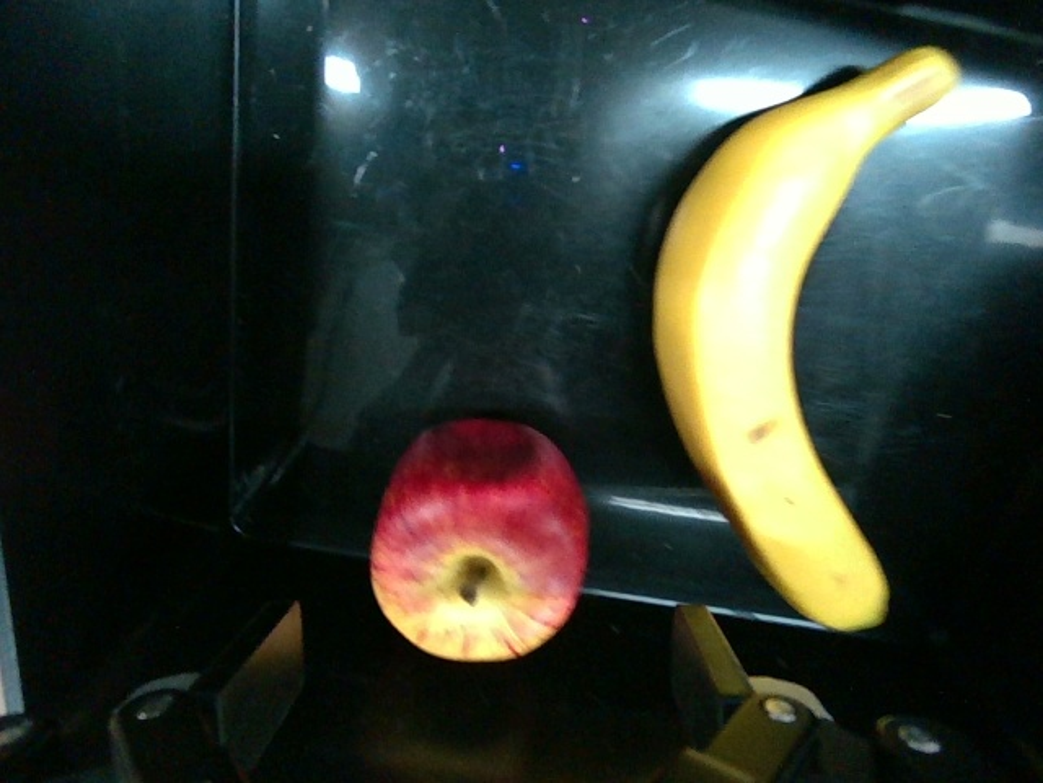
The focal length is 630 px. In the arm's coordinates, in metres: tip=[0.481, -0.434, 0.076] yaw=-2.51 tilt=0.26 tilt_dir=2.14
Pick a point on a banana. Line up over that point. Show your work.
Banana: at (750, 327)
Where the gripper would land: (490, 604)
Error right in the image: about 0.075 m
Error up in the image: about 0.070 m
Image right, in the arm's axes = (cos(yaw), sin(yaw)) = (cos(-2.51), sin(-2.51)) = (-0.807, -0.590)
Image up, in the arm's axes = (-sin(yaw), cos(yaw)) = (0.590, -0.807)
Move = error right * image right + error up * image up = 0.075 * (-0.807, -0.590) + 0.070 * (0.590, -0.807) = (-0.019, -0.101) m
Target = tip + move = (0.481, -0.434) + (-0.019, -0.101) = (0.462, -0.535) m
Distance to move = sqrt((-0.019)^2 + (-0.101)^2) = 0.103 m
Lined up before the move (within 0.02 m)? 0.103 >= 0.02, so no
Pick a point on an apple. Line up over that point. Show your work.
Apple: at (478, 537)
Where the gripper would land: (490, 604)
Error right in the image: about -0.002 m
Error up in the image: about 0.020 m
Image right, in the arm's axes = (cos(yaw), sin(yaw)) = (cos(-2.51), sin(-2.51)) = (-0.807, -0.590)
Image up, in the arm's axes = (-sin(yaw), cos(yaw)) = (0.590, -0.807)
Move = error right * image right + error up * image up = -0.002 * (-0.807, -0.590) + 0.020 * (0.590, -0.807) = (0.013, -0.015) m
Target = tip + move = (0.481, -0.434) + (0.013, -0.015) = (0.494, -0.449) m
Distance to move = sqrt(0.013^2 + (-0.015)^2) = 0.01985 m
Lined up before the move (within 0.02 m)? 0.01985 < 0.02, so yes
